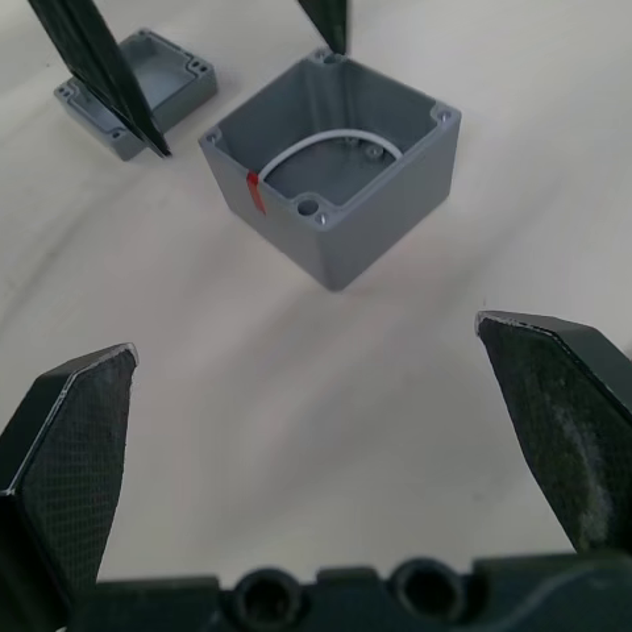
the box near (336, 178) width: 8 centimetres.
